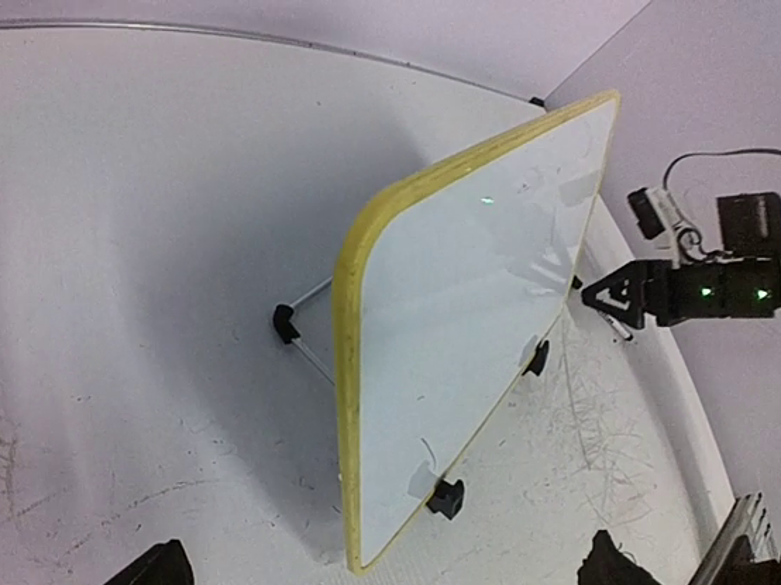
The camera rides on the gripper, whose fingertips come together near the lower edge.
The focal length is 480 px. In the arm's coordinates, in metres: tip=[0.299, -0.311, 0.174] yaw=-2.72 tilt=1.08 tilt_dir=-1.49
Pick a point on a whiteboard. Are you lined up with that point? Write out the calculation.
Whiteboard: pixel (457, 264)
Where the gripper would land if it went straight down: (212, 571)
Error right in the picture ≈ 0.029 m
Error up in the picture ≈ 0.097 m
Picture right, in the arm's axes = (cos(yaw), sin(yaw)) = (cos(-2.72), sin(-2.72)) = (-0.912, -0.409)
Picture up, in the arm's axes = (-sin(yaw), cos(yaw)) = (0.409, -0.912)
Move = error right × picture right + error up × picture up = 0.029 × (-0.912, -0.409) + 0.097 × (0.409, -0.912) = (0.013, -0.100) m
Goal = tip + move = (0.299, -0.311) + (0.013, -0.100) = (0.312, -0.411) m
Distance to move = √(0.013² + (-0.100)²) = 0.101 m
Lined up (within 0.02 m)? 0.101 ≥ 0.02, so no
